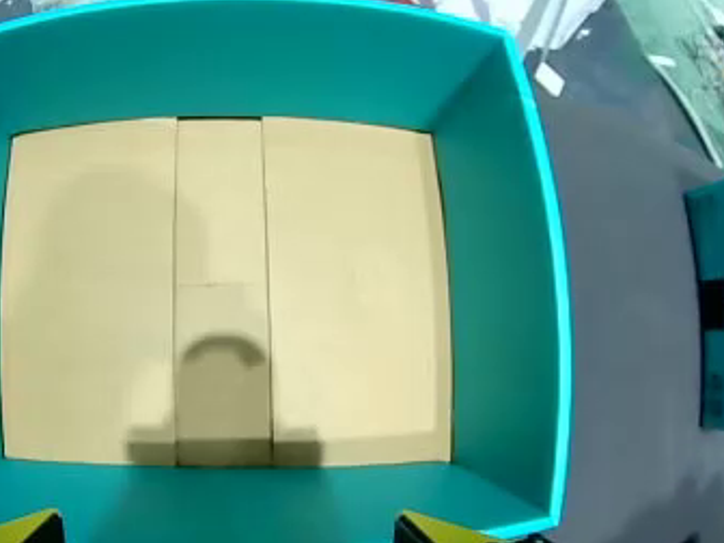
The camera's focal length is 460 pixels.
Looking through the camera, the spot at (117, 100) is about 28.8 cm away.
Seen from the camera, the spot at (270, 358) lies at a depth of 31.7 cm.
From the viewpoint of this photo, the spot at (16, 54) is 20.3 cm away.
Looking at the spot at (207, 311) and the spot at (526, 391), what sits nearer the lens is the spot at (526, 391).
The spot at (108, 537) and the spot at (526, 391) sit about 24.3 cm from each other.
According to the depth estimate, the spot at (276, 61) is 27.9 cm from the camera.
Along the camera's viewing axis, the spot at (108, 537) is 16.4 cm out.
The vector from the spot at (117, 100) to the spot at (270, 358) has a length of 22.5 cm.
